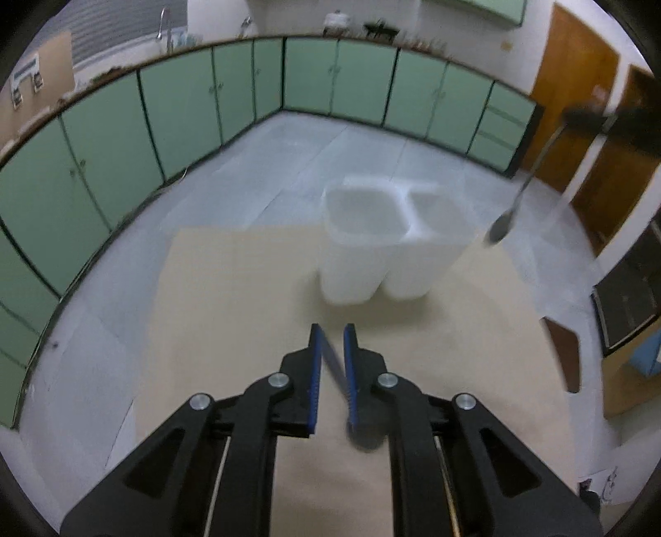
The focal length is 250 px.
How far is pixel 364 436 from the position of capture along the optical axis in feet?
0.68

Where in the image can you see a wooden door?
(578, 83)

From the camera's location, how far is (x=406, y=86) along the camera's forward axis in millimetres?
1466

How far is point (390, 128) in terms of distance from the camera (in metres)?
1.80

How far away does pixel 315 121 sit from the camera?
1.84 m

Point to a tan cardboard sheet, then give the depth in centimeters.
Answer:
(231, 310), 27.3 centimeters

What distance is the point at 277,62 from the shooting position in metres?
1.51

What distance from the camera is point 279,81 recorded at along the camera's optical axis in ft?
5.52

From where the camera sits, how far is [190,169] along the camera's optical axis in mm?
1302

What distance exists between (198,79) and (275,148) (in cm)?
70.5

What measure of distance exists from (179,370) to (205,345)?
42 millimetres

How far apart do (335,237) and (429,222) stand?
113 millimetres

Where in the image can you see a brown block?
(565, 355)

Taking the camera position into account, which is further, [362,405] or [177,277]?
[177,277]

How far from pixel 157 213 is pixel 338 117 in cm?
161.3

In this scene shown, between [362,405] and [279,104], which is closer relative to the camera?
[362,405]

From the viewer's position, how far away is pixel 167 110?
2.960 feet

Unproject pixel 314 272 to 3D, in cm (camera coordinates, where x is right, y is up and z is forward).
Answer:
(-2.1, 0.0, 31.5)

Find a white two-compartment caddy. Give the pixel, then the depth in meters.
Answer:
[392,244], 0.193 meters

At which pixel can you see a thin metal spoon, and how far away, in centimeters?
(336,372), 24.4 centimeters

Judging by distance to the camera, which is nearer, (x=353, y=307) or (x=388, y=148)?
(x=353, y=307)

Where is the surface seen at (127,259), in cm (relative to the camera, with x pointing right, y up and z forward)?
(-92.5, 5.7, 88.0)
